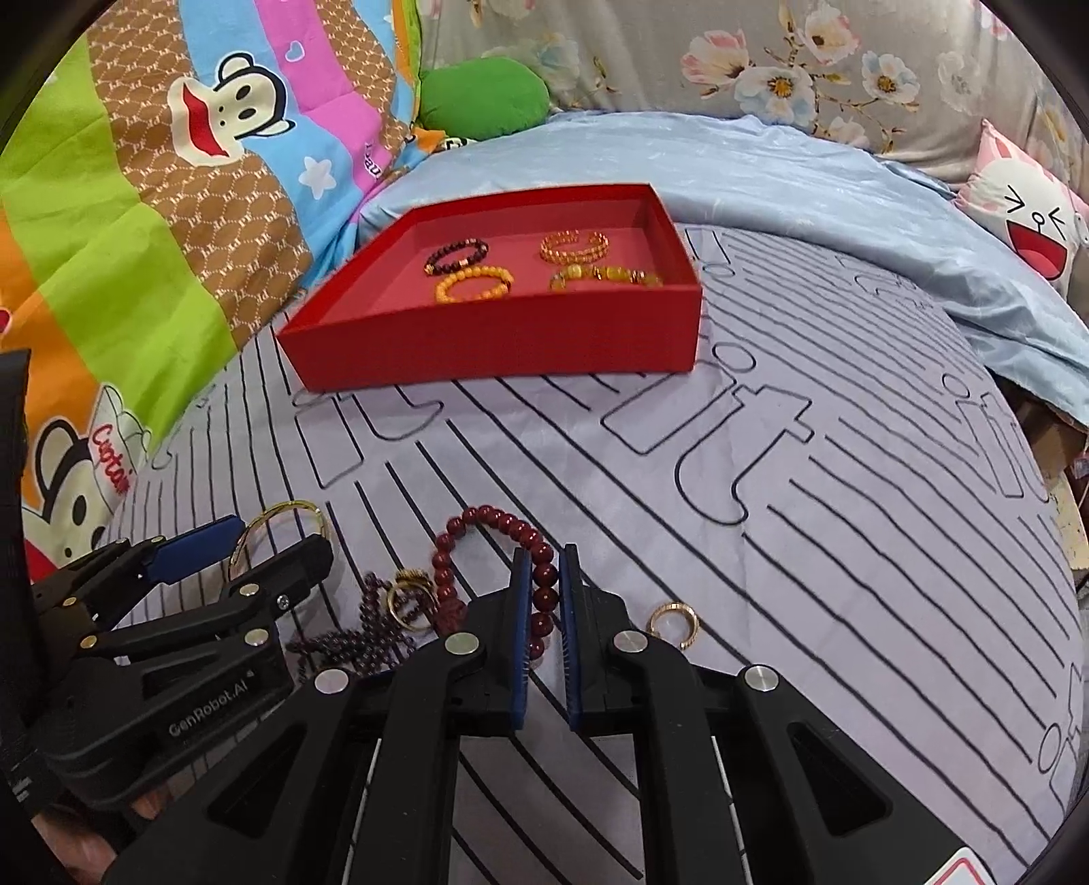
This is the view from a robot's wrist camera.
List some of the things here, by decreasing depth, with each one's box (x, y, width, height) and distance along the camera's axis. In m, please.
1. gold bracelet: [540, 230, 69, 35], 0.312 m
2. gold bracelet: [435, 266, 79, 38], 0.301 m
3. gold bracelet: [549, 264, 114, 27], 0.279 m
4. red box: [277, 184, 425, 208], 0.199 m
5. gold ring: [386, 570, 51, 63], 0.151 m
6. dark red bead bracelet: [432, 504, 127, 156], 0.121 m

